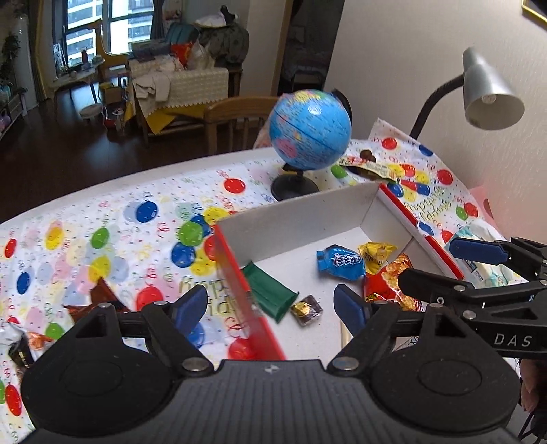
Prompt: Give an estimate of the distance between the small foil candy at [307, 310] and the red chip bag at [386, 283].
a) 6.4cm b) 11.1cm c) 3.7cm
Response: b

Prompt: Give an estimate of the distance between the box at [301, 212] and the blue packet at [338, 261].
a) 6.4cm b) 9.0cm c) 4.5cm d) 12.7cm
Response: b

Prompt: Give an estimate of the distance between the balloon tablecloth at [144, 212] and the green packet at [270, 290].
a) 88.4cm b) 48.5cm c) 26.6cm
Response: c

Prompt: Give an estimate of the distance between the surface at [161, 218] and the yellow wrapper at [376, 253].
a) 17.2cm b) 36.1cm
Response: b

Prompt: Give an estimate of the distance between the surface at [77, 310] and the surface at [342, 221].
a) 21.5cm b) 11.0cm c) 42.3cm
Response: c

Prompt: Give an estimate of the distance between the surface at [71, 255] and the surface at [180, 133].
a) 58.7cm b) 187.4cm c) 32.9cm d) 104.9cm
Response: b

Prompt: Distance of the box at [301, 212] from the lens?
a) 106.7cm b) 35.1cm c) 20.1cm d) 61.2cm
Response: b

